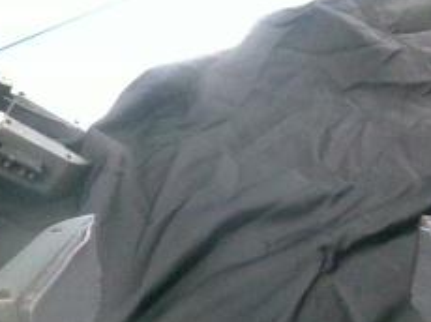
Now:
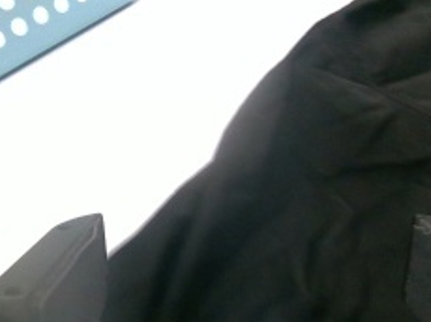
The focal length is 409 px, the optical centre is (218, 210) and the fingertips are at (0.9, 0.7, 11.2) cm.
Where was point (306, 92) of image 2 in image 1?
[326, 24]
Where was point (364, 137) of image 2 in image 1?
[375, 64]
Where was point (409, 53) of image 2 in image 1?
[418, 13]
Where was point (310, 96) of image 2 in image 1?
[330, 27]
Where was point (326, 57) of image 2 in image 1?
[350, 6]
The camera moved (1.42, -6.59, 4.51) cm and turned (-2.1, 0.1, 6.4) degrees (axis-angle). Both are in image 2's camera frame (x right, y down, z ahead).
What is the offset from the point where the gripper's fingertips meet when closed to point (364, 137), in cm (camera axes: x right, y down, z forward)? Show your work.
Same point in image 1: (375, 64)
Lens distortion: small
With the camera's turn undone = (375, 64) rotated by (2.1, -0.1, -6.4) degrees = (358, 30)
Parallax in y = 30 - 137 = -107 px
Pixels from centre = 30 - 210 = -180 px
Depth = (focal length * move down - pixels from centre * move ahead) / parallax = (409 * (-6.59) - (-180) * 4.51) / (-107) = (-2695.31 - (-811.8)) / (-107) = -1883.51 / (-107) = 17.6 cm
Right of the camera = (x - centre x) * depth / focal length = (364 - 218) * 17.6 / 409 = 6.3 cm
Down from the camera = (y - centre y) * depth / focal length = (137 - 210) * 17.6 / 409 = -3.1 cm
Offset = (right, down, depth) - fingertips = (6.3, -3.1, 17.6) - (0.9, 0.7, 11.2) = (5.4, -3.8, 6.4) cm
Is that point where the fingertips would close? no
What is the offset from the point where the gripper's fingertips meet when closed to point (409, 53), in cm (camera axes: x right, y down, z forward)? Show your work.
Same point in image 1: (418, 13)
Lens distortion: small
With the camera's turn undone = (418, 13) rotated by (2.1, -0.1, -6.4) degrees = (397, -27)
Parallax in y = -27 - 53 = -80 px
Pixels from centre = -27 - 210 = -237 px
Depth = (focal length * move down - pixels from centre * move ahead) / parallax = (409 * (-6.59) - (-237) * 4.51) / (-80) = (-2695.31 - (-1068.87)) / (-80) = -1626.44 / (-80) = 20.3 cm
Right of the camera ~ 9.6 cm
Down from the camera ~ -8.0 cm
Offset = (right, down, depth) - fingertips = (9.6, -8.0, 20.3) - (0.9, 0.7, 11.2) = (8.7, -8.7, 9.1) cm
Is that point where the fingertips would close? no
